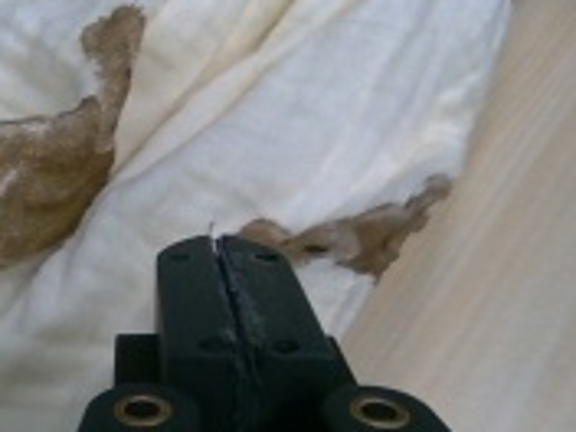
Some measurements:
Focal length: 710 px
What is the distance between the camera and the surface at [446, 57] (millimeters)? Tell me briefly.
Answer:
Looks like 187 millimetres.
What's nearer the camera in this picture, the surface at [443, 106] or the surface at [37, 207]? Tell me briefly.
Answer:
The surface at [37, 207], I think.
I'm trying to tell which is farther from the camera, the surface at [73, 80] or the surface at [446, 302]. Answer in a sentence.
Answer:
The surface at [446, 302] is further away.
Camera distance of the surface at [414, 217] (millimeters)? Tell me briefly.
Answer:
Estimated at 164 millimetres.
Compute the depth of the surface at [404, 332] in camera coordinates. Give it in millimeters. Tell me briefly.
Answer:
Approximately 180 millimetres.
